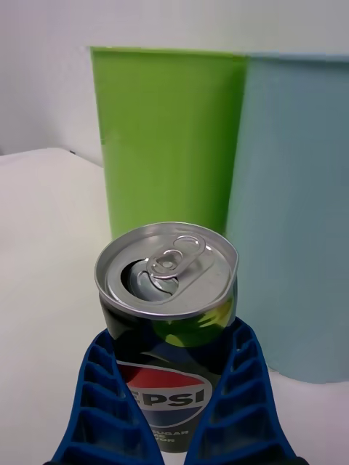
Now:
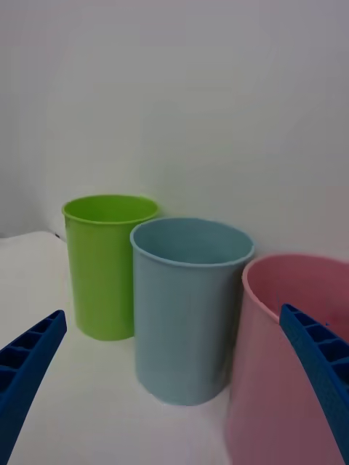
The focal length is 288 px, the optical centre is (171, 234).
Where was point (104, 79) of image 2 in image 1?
out of view
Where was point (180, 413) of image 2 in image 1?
[321, 402]
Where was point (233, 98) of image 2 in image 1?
out of view
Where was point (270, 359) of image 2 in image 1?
out of view
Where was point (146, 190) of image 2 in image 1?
[219, 40]
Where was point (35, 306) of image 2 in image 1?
[52, 234]
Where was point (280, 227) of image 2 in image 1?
out of view
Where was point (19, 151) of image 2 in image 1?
[11, 34]
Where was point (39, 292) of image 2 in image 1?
[55, 216]
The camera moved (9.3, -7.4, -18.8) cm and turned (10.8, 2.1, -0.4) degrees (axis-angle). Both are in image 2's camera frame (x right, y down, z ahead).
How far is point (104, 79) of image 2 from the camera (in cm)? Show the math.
Same point in image 1: out of view, so can't triangulate
Depth by eye ~ 55.3 cm
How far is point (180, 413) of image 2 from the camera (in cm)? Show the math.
Same point in image 1: (321, 402)
Lens distortion: small
Corrected for the turn = (321, 402) rotated by (-10.8, -2.1, 0.4) degrees = (327, 481)
Disparity in x = 327 - 180 = 147 px
Pixels from centre = 327 - 171 = 156 px
Depth = (focal length * move right - pixels from centre * move ahead) / disparity = (288 * 9.3 - 156 * (-18.8)) / 147 = (2678.4 - (-2932.8)) / 147 = 5611.2 / 147 = 38.2 cm
